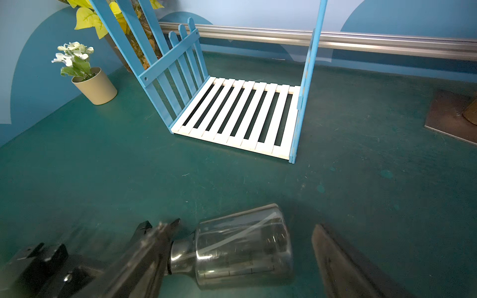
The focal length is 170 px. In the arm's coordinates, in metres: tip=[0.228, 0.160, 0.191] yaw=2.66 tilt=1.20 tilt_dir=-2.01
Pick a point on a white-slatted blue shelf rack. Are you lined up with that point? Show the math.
White-slatted blue shelf rack: pixel (207, 118)
Spot straight below the gripper: (252, 267)
Error right in the picture ≈ -0.099 m
Error up in the picture ≈ 0.293 m
Picture right, in the arm's axes = (cos(yaw), sin(yaw)) = (cos(2.66), sin(2.66)) = (-0.886, 0.463)
Picture up, in the arm's axes = (-sin(yaw), cos(yaw)) = (-0.463, -0.886)
Move = error right × picture right + error up × picture up = -0.099 × (-0.886, 0.463) + 0.293 × (-0.463, -0.886) = (-0.048, -0.305) m
New position = tip + move = (0.228, 0.160) + (-0.048, -0.305) = (0.180, -0.145) m
Length of the move = √((-0.048)² + (-0.305)²) = 0.309 m
Lined up (within 0.02 m)? 0.309 ≥ 0.02, so no
